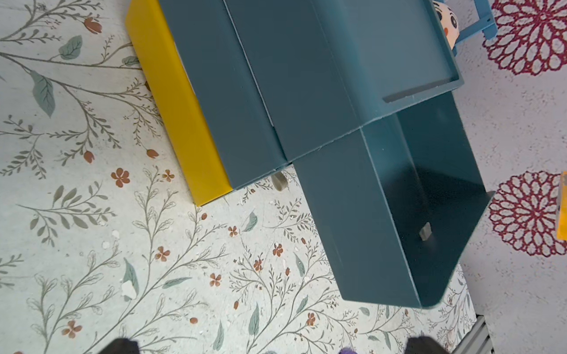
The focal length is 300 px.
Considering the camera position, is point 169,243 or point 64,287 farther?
point 169,243

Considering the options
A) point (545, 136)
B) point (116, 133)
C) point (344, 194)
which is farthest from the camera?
point (545, 136)

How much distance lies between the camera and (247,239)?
34.6 centimetres

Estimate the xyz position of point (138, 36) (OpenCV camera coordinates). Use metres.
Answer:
(-0.143, -0.129, 0.295)

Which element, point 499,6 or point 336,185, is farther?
point 499,6

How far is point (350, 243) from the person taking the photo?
0.627ft

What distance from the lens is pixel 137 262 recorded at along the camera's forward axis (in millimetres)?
269

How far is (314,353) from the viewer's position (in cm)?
36.6

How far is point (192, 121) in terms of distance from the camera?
0.885 feet

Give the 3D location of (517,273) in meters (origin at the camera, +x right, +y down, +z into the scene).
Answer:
(0.530, 0.207, 0.674)

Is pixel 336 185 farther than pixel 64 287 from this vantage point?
No

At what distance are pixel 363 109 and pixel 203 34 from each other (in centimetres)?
14.3

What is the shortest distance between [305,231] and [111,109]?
26.4 cm

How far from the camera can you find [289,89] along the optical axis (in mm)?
188

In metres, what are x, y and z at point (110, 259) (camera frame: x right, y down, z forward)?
(-0.150, 0.068, 0.256)

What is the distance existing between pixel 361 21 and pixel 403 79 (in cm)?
4.7

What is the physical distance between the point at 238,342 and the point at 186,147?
19.8cm

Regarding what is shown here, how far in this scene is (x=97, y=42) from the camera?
298 mm

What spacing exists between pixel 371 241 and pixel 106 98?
0.895ft

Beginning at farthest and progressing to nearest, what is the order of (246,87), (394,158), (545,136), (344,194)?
(545,136) → (394,158) → (246,87) → (344,194)

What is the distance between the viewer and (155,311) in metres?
0.267

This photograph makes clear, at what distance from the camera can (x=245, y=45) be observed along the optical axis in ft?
0.670

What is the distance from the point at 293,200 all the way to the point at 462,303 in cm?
52.8
